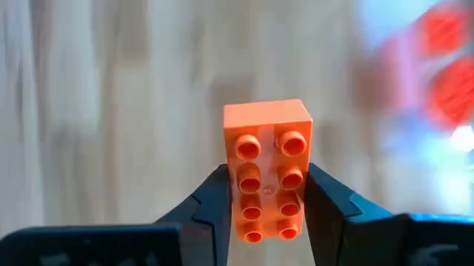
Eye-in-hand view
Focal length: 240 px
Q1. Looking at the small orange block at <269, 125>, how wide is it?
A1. 2.9 cm

